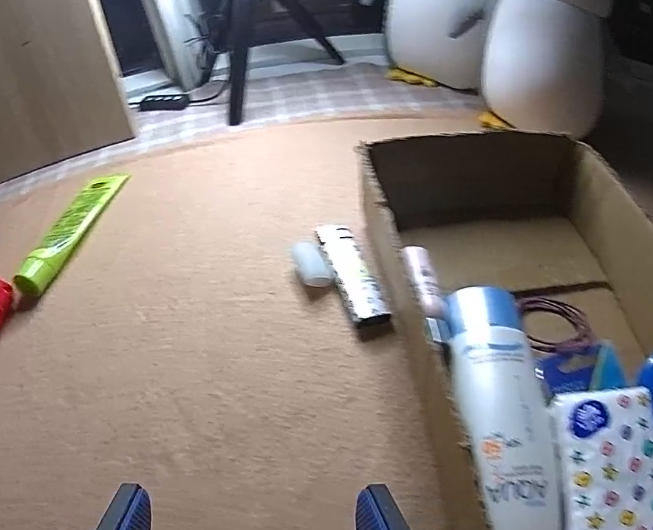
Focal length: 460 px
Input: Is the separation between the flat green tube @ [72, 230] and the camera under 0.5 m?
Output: yes
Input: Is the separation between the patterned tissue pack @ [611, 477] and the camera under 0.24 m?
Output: yes
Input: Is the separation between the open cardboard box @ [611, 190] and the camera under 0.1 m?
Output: no
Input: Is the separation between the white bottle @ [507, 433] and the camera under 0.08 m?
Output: no
